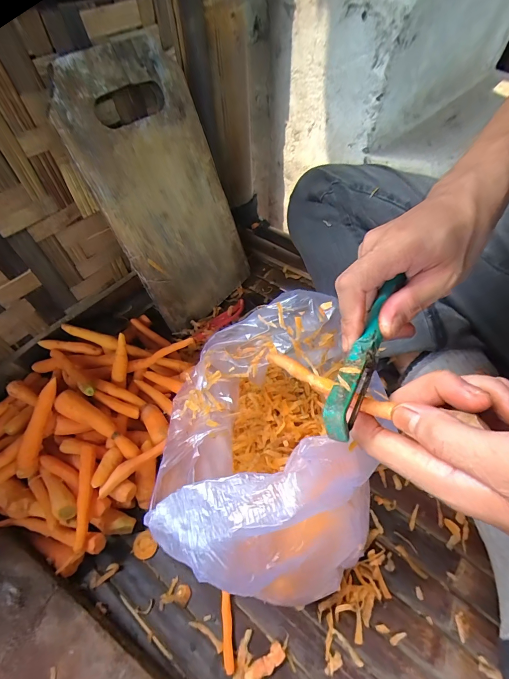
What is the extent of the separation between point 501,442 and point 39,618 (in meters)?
0.33

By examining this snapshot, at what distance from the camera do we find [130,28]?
12.64 inches

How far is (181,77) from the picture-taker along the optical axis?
0.36 m

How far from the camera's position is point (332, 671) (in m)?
0.25

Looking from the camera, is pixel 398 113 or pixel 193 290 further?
pixel 398 113

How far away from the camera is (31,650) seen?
0.785ft

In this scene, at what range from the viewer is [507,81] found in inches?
43.03

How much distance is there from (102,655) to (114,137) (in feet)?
1.40

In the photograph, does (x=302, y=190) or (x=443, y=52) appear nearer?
(x=302, y=190)

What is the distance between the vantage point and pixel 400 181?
39.0 cm

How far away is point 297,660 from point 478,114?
127.9 cm

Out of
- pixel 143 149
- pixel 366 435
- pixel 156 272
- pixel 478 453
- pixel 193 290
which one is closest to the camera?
pixel 478 453

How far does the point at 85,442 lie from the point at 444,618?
0.35 metres

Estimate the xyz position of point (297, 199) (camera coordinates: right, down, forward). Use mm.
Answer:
(59, -192, 451)

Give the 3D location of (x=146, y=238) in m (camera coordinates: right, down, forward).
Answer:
(-0.119, -0.112, 0.362)

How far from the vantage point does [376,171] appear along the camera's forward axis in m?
0.41

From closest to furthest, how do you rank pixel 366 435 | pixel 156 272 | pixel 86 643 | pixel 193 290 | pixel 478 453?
1. pixel 478 453
2. pixel 366 435
3. pixel 86 643
4. pixel 156 272
5. pixel 193 290

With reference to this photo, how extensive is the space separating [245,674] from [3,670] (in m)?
0.18

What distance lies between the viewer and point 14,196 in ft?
0.99

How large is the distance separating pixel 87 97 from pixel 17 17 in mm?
62

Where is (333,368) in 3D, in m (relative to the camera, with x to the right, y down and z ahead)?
(0.080, 0.030, 0.330)

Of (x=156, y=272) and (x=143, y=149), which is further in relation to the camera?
(x=156, y=272)

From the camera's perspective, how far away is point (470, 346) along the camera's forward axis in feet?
1.10
